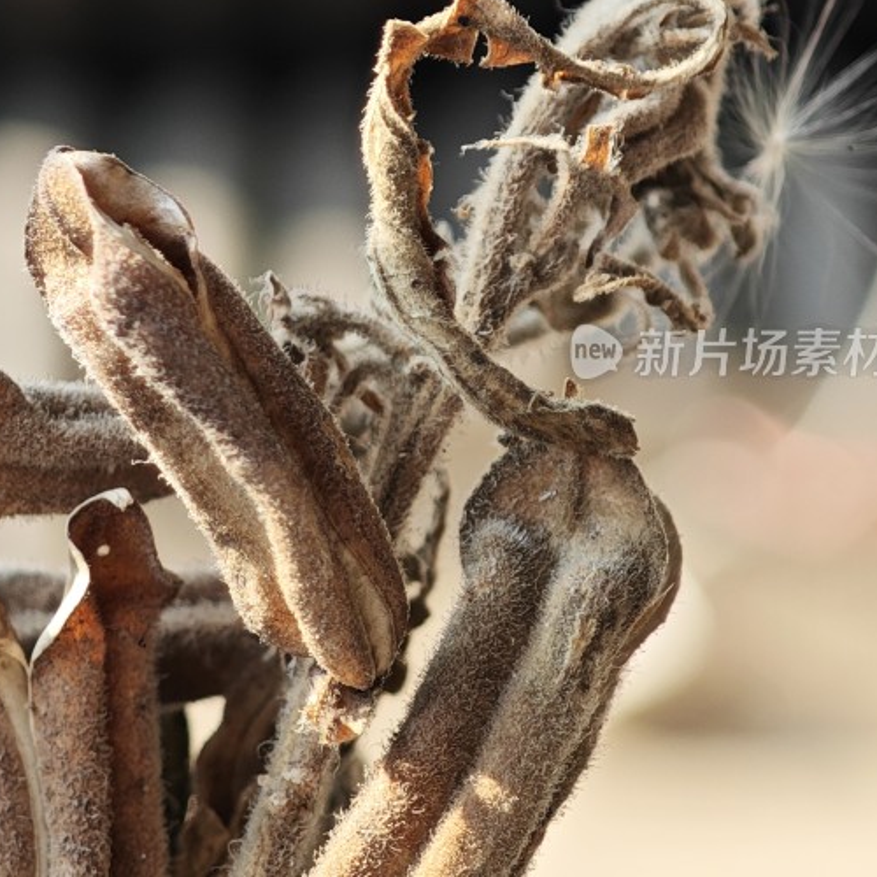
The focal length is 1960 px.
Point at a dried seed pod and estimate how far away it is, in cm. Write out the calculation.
Pixel: (216, 413)
Endpoints: (53, 155), (385, 665)
Span in the image = √((385 - 53)² + (665 - 155)²) = 609 px
Real span ≈ 2.5 cm
Distance = focal length × real span / span in the image = 1960 × 2.5 / 609 = 8.0 cm
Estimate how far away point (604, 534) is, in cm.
8.6
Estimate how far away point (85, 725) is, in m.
0.090
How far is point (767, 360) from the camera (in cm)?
11.6
